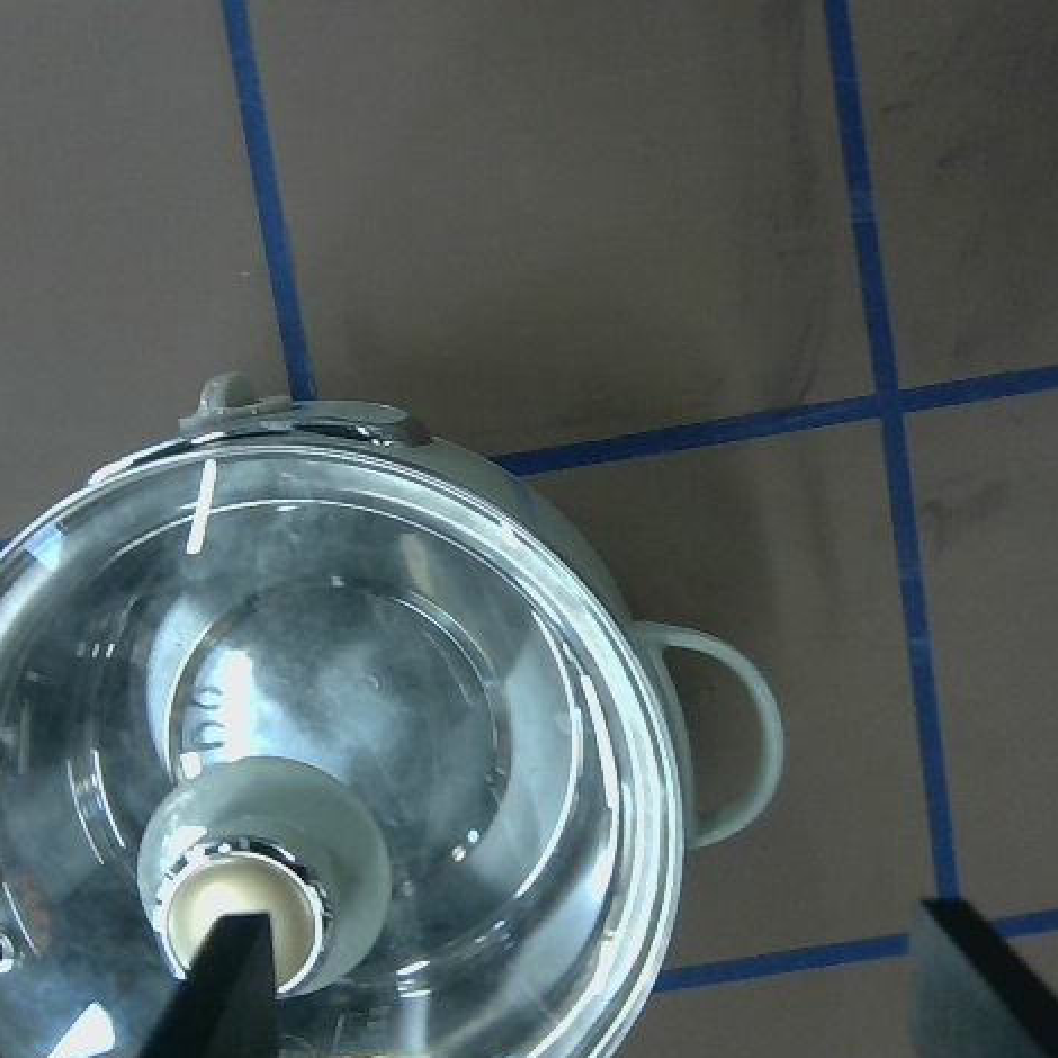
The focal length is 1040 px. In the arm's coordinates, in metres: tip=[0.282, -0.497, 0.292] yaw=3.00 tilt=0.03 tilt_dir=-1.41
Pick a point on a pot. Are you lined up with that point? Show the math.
Pot: at (305, 674)
Where the gripper would land: (550, 677)
Gap right in the picture ~ -0.088 m
Gap up in the picture ~ -0.001 m
Picture right, in the arm's axes = (cos(yaw), sin(yaw)) = (cos(3.00), sin(3.00)) = (-0.990, 0.141)
Picture up, in the arm's axes = (-sin(yaw), cos(yaw)) = (-0.141, -0.990)
Move = gap right * picture right + gap up * picture up = -0.088 * (-0.990, 0.141) + (-0.001) * (-0.141, -0.990) = (0.087, -0.011) m
Goal = tip + move = (0.282, -0.497) + (0.087, -0.011) = (0.369, -0.508) m
Length of the move = sqrt(0.087**2 + (-0.011)**2) = 0.088 m
Lined up (within 0.02 m)? 0.088 >= 0.02, so no
